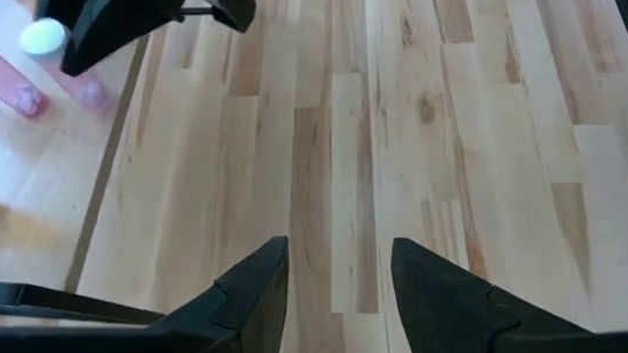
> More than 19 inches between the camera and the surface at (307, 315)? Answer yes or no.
no
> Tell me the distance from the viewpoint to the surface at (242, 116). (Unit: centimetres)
44.3 centimetres
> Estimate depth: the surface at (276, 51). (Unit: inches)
18.9 inches
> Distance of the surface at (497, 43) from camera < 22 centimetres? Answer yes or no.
no
